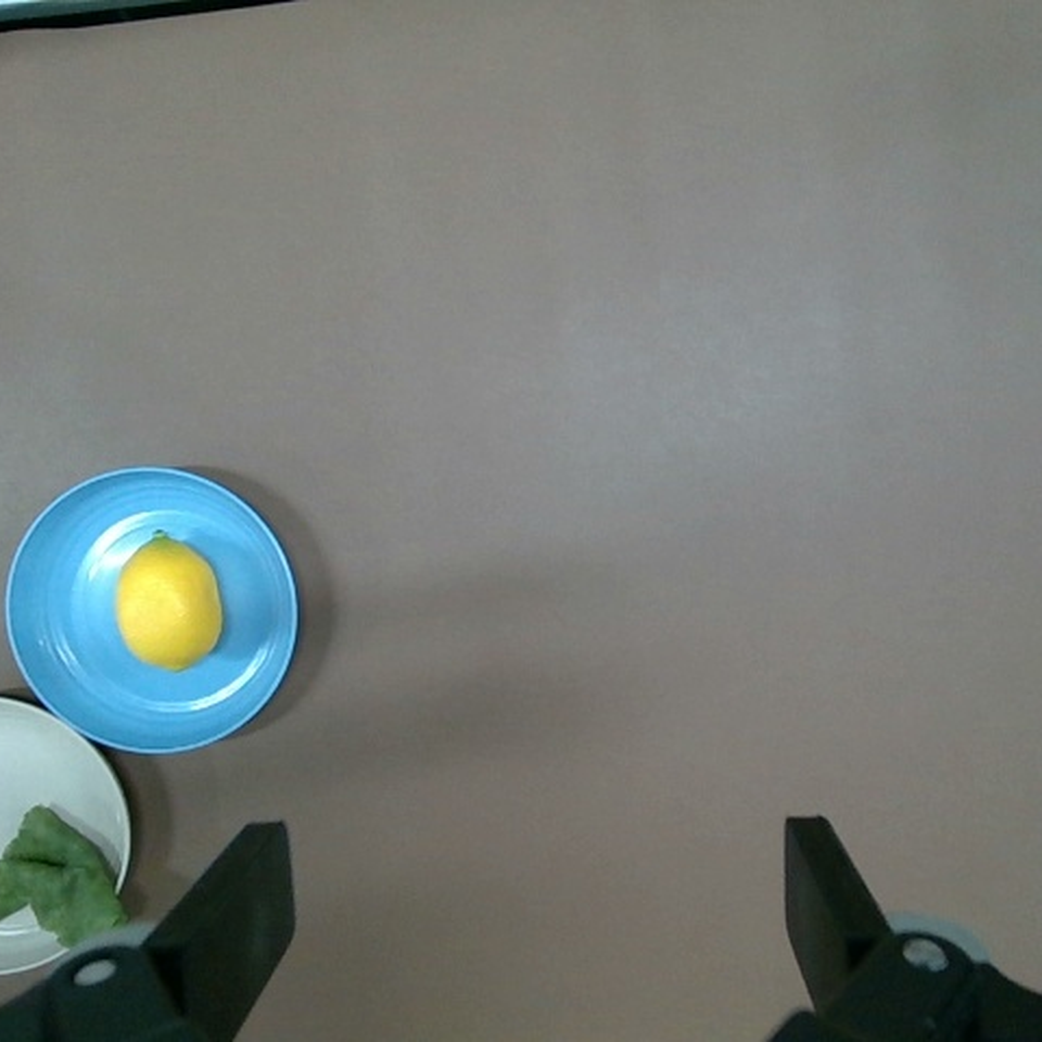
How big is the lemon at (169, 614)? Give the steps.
True span ~ 8.5 cm
Opposite edges: (169, 539), (169, 669)
Span in pixels = 669 - 539 = 130 px
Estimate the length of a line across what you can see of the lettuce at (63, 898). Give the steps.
True span ~ 9.4 cm
Opposite edges: (1, 858), (112, 930)
Span in pixels = sqrt((112 - 1)**2 + (930 - 858)**2) = 132 px
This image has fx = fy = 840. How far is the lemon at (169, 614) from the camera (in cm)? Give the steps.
Depth = focal length * true span / span in pixels = 840 * 8.5 / 130 = 54.9 cm
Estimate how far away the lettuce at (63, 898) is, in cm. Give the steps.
Depth = focal length * true span / span in pixels = 840 * 9.4 / 132 = 59.8 cm
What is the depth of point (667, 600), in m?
0.600
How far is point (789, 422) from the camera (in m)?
0.594
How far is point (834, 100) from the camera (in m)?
0.581
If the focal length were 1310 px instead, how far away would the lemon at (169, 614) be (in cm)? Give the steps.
Depth = focal length * true span / span in pixels = 1310 * 8.5 / 130 = 85.7 cm
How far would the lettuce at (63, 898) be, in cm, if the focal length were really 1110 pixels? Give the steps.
Depth = focal length * true span / span in pixels = 1110 * 9.4 / 132 = 79.0 cm
